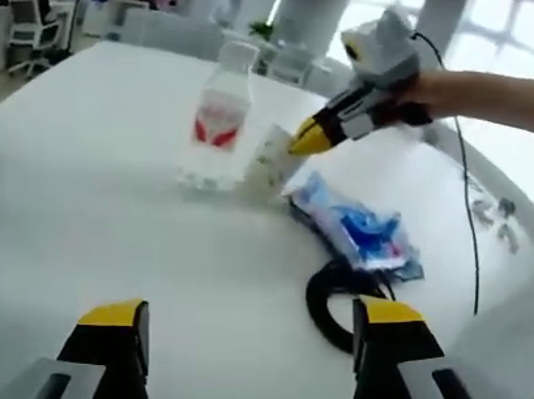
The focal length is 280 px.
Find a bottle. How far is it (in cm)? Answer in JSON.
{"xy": [223, 106], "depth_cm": 27.7}
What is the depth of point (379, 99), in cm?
25.3
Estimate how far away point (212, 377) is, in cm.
16.2
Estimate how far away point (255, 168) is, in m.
0.34
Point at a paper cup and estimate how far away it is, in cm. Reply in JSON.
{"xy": [273, 167], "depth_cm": 33.3}
